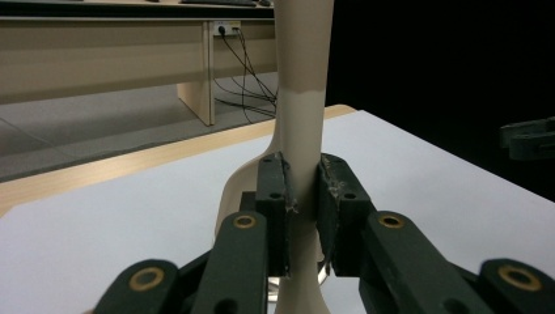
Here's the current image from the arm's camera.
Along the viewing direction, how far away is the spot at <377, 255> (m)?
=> 0.063 m.
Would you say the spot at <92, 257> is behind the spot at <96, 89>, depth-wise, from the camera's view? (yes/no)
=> No.
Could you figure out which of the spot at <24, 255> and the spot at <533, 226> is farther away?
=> The spot at <533, 226>.
